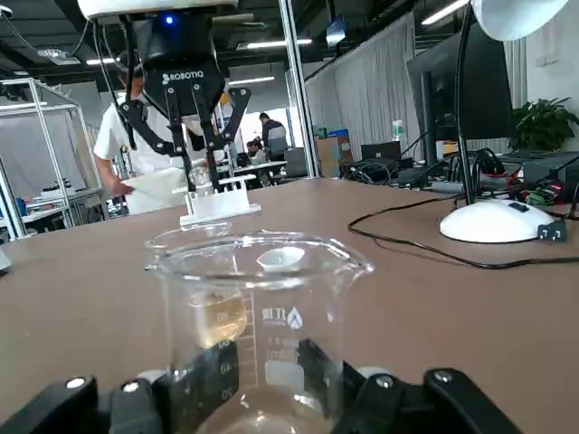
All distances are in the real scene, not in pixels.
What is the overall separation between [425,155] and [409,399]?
1182 millimetres

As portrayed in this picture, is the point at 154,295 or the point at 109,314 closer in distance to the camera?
the point at 109,314

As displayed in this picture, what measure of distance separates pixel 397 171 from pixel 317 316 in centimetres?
108.3

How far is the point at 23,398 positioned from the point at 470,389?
336 mm

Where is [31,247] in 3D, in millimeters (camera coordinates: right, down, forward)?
(-755, 84, 1010)

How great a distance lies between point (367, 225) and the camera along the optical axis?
0.625 m

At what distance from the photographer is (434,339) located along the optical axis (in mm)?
268

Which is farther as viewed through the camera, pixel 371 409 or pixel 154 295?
pixel 154 295

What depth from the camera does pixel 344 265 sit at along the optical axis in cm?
12.5

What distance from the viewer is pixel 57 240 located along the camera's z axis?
3.432 ft

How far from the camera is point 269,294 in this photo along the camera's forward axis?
11.5cm

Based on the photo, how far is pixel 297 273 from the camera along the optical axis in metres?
0.118

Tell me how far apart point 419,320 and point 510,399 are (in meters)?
0.100

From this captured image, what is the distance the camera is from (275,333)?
0.381 ft

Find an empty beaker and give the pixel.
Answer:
[262,306]

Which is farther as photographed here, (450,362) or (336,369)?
(450,362)

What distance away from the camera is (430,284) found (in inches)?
14.18

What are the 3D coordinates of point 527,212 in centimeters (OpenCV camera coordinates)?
(30.4, -0.8, 44.6)
